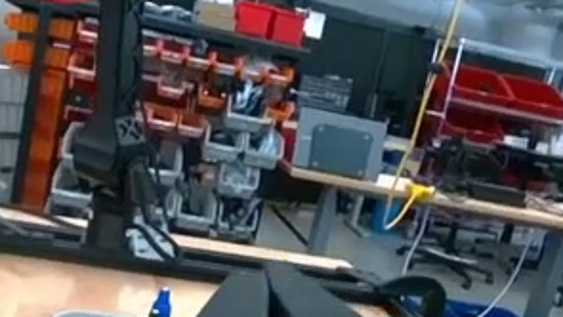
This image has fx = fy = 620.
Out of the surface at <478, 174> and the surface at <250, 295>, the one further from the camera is the surface at <478, 174>.
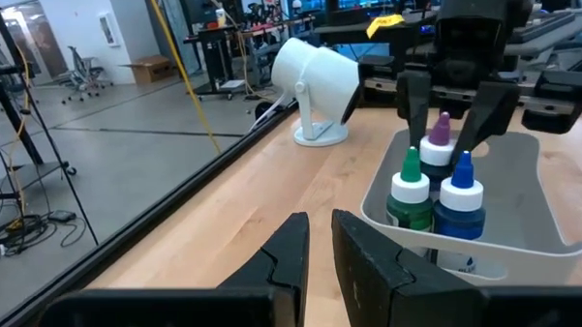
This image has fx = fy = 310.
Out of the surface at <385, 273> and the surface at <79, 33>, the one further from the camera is the surface at <79, 33>.
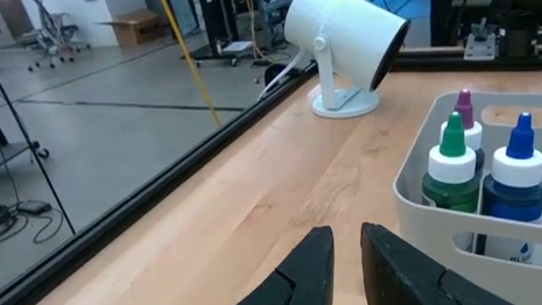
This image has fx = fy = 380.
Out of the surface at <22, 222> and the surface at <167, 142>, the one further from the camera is the surface at <167, 142>.
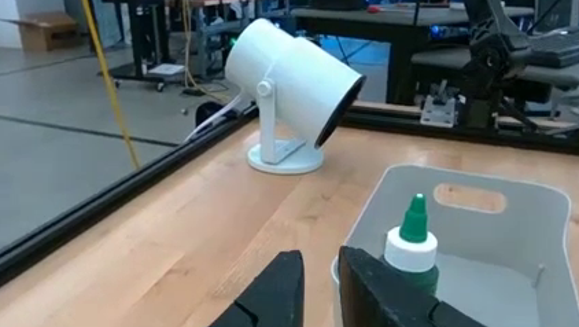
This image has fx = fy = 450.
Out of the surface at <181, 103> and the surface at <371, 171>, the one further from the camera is the surface at <181, 103>.
